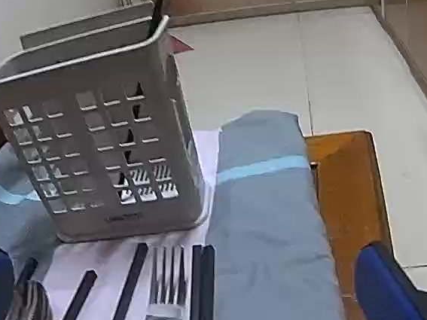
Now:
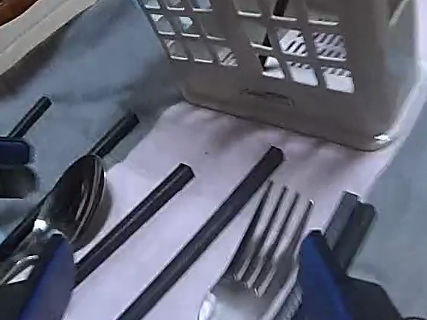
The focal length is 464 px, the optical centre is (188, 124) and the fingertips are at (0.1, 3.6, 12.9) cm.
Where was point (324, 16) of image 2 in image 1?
[157, 156]
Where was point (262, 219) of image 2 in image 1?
[158, 267]
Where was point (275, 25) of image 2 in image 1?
[129, 169]
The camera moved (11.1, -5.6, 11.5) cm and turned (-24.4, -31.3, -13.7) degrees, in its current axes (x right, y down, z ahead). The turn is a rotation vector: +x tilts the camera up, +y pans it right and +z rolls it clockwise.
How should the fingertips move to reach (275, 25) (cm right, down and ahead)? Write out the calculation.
Same point in image 1: (129, 169)
Lens distortion: small
Without the rotation = (129, 169) rotated by (24.4, 31.3, 13.7) degrees = (418, -26)
Shift in x = 418 - 275 = 143 px
Pixels from centre = 418 - 188 = 230 px
Depth = (focal length × move right - pixels from centre × move ahead) / shift = (464 × 11.1 - 230 × 11.5) / 143 = (5150.4 - 2645) / 143 = 2505.4 / 143 = 17.5 cm
Right of the camera ≈ 3.4 cm
Down from the camera ≈ -3.9 cm
Offset = (right, down, depth) - fingertips = (3.4, -3.9, 17.5) - (0.1, 3.6, 12.9) = (3.3, -7.5, 4.6) cm
Between the fingers? no
